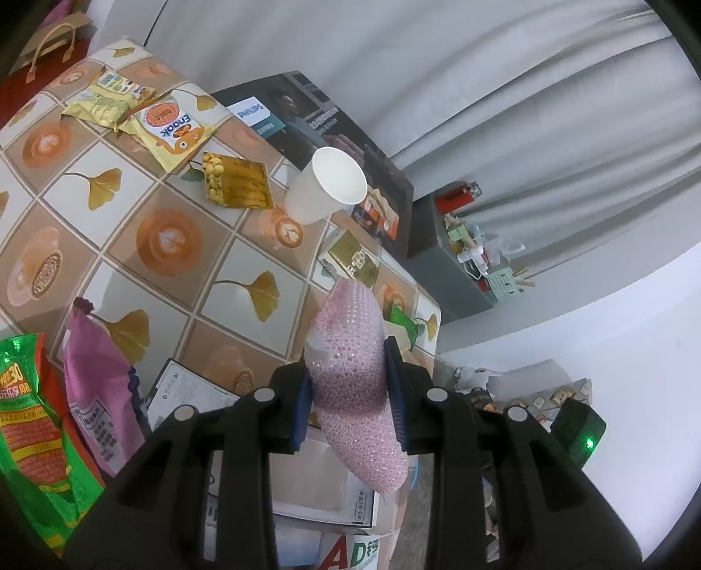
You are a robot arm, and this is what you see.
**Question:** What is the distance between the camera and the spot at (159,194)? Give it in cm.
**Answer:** Depth: 20.2 centimetres.

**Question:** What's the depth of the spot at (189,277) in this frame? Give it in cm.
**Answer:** Maybe 20.6 centimetres.

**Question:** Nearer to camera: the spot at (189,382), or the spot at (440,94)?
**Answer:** The spot at (189,382) is closer.

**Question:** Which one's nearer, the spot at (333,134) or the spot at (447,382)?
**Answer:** The spot at (333,134), it seems.

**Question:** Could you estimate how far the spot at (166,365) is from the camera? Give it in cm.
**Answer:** The spot at (166,365) sits about 14.5 centimetres away.

